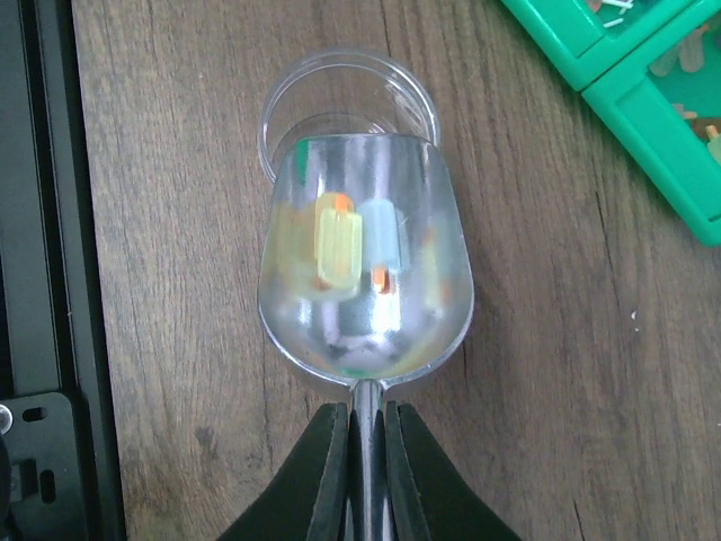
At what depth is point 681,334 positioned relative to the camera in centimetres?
28.0

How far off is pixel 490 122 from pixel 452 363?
151 millimetres

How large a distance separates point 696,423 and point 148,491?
0.329 meters

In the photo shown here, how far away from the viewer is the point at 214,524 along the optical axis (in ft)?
0.757

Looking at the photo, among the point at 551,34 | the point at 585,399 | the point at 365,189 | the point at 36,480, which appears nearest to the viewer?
the point at 365,189

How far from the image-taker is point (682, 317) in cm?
28.1

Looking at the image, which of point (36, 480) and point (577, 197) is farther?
point (577, 197)

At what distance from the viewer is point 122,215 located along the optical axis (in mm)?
238

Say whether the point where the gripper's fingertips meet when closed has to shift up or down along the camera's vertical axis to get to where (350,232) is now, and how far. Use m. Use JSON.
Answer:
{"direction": "up", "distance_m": 0.045}

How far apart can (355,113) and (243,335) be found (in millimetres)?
140

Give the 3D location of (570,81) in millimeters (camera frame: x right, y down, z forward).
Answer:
(124, -111, 255)

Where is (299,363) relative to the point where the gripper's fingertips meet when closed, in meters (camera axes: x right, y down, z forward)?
(-0.016, -0.011, 0.014)

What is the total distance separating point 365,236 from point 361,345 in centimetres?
3.2

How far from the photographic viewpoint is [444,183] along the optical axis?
0.140 metres

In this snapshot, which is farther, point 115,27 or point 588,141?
point 588,141

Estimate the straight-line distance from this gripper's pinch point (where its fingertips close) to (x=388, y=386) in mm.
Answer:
11

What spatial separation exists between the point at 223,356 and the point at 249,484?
2.75 inches

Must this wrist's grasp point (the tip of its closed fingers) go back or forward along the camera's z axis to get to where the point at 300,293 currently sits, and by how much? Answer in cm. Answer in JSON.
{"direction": "forward", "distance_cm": 2.1}

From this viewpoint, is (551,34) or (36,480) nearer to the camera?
(36,480)

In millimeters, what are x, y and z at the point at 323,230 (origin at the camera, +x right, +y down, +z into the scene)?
(-10, -11, 125)

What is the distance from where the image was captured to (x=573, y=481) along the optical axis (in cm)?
26.1

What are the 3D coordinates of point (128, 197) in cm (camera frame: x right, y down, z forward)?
(-12.6, -4.0, 23.9)

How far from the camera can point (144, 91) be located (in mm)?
245

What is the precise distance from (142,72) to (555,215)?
0.852ft

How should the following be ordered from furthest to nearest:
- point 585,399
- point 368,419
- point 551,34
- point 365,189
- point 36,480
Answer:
point 585,399
point 551,34
point 36,480
point 365,189
point 368,419

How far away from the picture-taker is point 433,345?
11.0 centimetres

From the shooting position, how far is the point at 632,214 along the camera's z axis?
0.283 m
